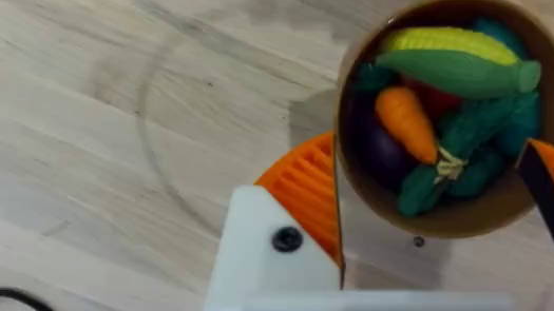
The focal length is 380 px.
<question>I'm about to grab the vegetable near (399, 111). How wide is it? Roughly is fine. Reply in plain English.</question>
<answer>Looks like 2 cm.</answer>
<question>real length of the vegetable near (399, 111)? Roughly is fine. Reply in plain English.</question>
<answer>Roughly 5 cm at its longest.</answer>
